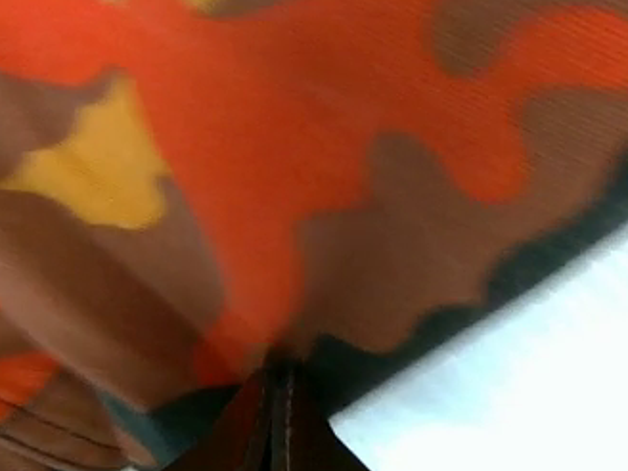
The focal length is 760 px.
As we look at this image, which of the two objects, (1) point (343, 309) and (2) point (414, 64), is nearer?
(2) point (414, 64)

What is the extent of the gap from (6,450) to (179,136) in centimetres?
7.5

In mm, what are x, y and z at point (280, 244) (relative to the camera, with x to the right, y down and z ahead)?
(-6, 2, 125)

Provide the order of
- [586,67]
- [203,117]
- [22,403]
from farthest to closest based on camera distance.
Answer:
1. [22,403]
2. [203,117]
3. [586,67]

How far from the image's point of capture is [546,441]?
0.483ft

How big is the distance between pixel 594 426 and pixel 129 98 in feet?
0.342

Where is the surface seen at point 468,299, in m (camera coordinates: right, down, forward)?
(0.025, 0.010, 0.122)

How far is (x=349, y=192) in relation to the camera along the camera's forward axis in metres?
0.118

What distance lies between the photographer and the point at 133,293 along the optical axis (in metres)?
0.138

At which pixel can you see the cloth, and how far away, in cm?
[269, 148], 11.9 cm

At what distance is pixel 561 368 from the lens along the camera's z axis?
0.466 feet

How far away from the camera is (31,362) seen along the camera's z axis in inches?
5.91

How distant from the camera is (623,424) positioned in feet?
0.465

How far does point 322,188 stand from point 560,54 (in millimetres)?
40

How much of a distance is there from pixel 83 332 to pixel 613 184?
0.093 m

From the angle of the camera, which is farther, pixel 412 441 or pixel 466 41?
pixel 412 441

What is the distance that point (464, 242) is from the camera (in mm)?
116

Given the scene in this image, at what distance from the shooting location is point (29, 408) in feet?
0.490
